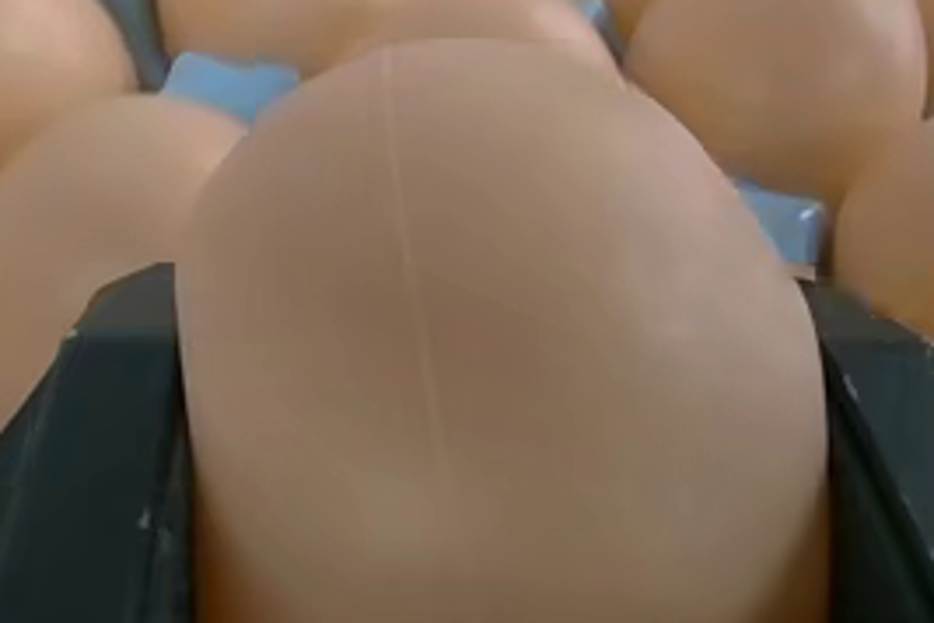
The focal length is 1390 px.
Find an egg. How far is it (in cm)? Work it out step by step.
Position in the image: (501, 348)
Edges: (198, 503), (822, 460)
Size in the image = sqrt((822 - 198)^2 + (503 - 460)^2) = 625 px
Actual size ≈ 3.2 cm
Depth = focal length * actual size / size in the image = 1390 * 3.2 / 625 = 7.1 cm
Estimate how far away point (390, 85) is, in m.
0.079
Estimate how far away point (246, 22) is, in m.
0.182
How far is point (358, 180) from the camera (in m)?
0.074
